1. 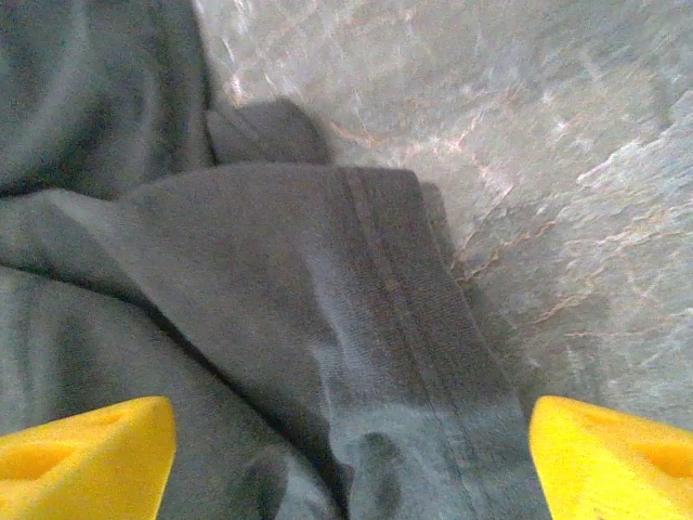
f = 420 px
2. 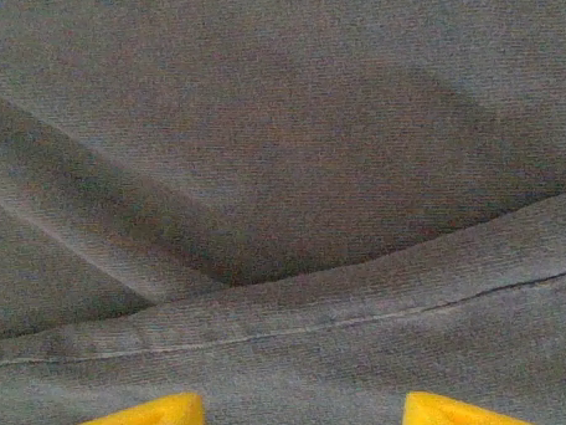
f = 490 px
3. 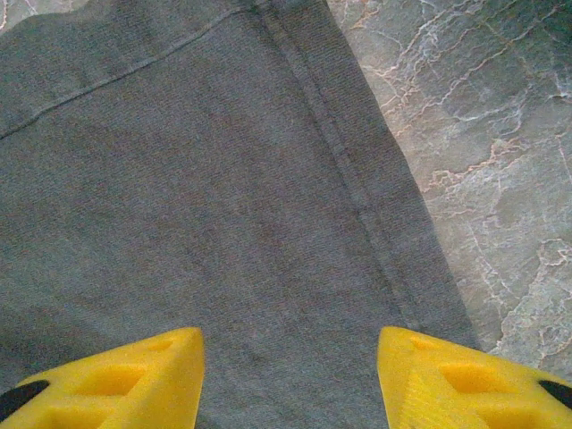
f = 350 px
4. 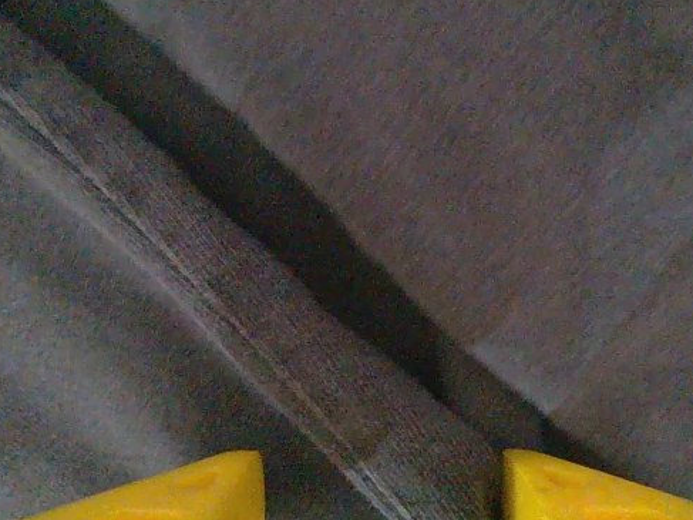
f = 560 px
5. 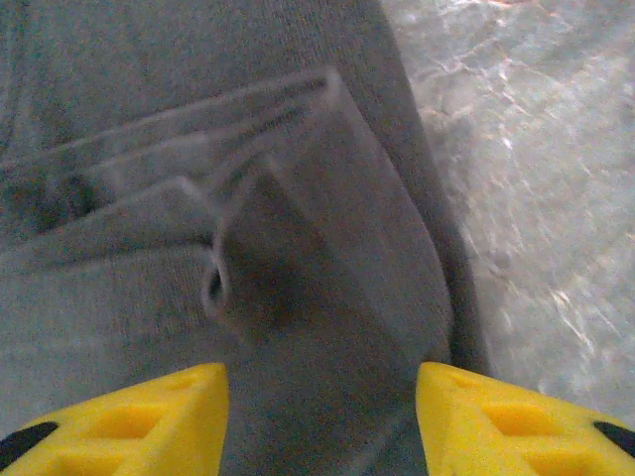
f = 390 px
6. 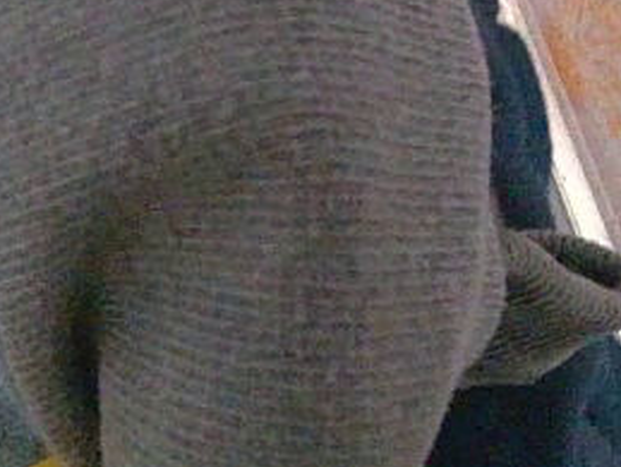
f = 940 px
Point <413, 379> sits 0.06 m from the camera.
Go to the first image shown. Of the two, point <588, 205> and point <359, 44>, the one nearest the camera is point <588, 205>.
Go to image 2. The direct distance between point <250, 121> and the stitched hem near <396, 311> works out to 0.07 m.
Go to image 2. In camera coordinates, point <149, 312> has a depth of 0.14 m.
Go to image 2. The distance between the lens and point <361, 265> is 0.13 m.
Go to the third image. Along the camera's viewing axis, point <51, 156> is 0.13 m out.
